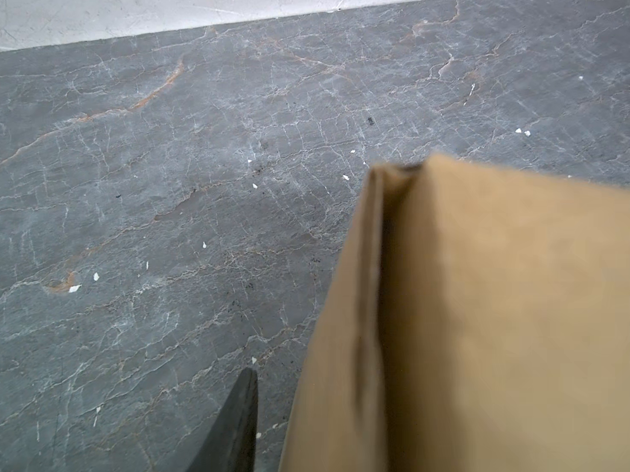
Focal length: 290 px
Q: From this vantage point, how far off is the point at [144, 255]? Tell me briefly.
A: That's 18.9 cm.
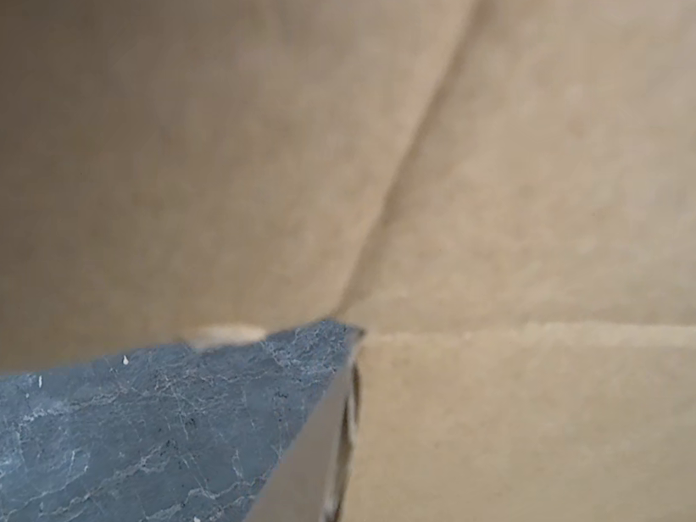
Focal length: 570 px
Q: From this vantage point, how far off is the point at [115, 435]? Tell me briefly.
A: That's 24.3 cm.
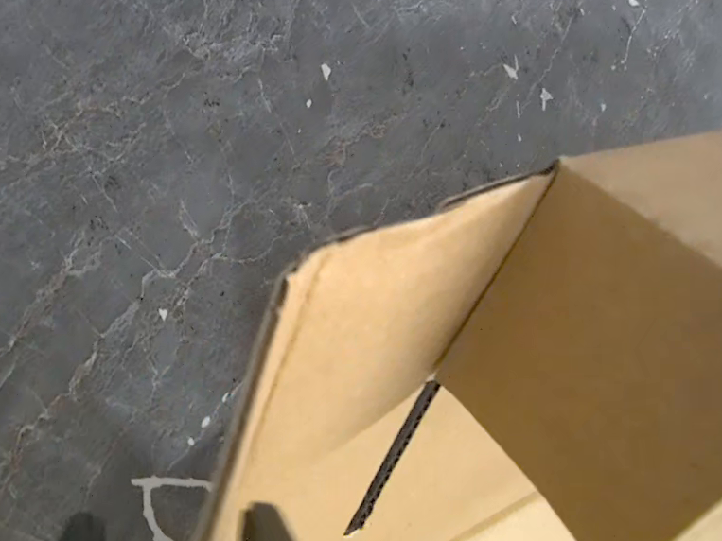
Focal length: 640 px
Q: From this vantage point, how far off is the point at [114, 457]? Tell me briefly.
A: That's 18.0 cm.
